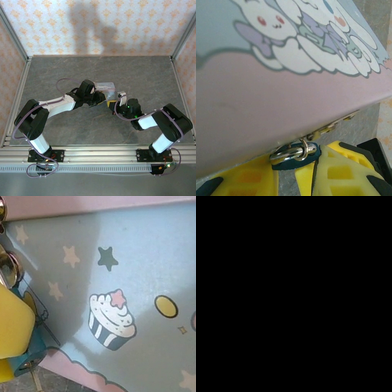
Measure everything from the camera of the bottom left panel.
closest to lens, the point at [109, 285] or the point at [10, 377]: point at [109, 285]
straight-line distance the point at [109, 285] to the point at [177, 286] (cm): 1.8
distance from camera to the point at [84, 334] (cm): 9.6
closer one (the point at [177, 286], the point at [63, 312]): point at [177, 286]
distance camera to the point at [47, 253] (cm): 9.4
measured depth of the point at [194, 265] (cm): 7.3
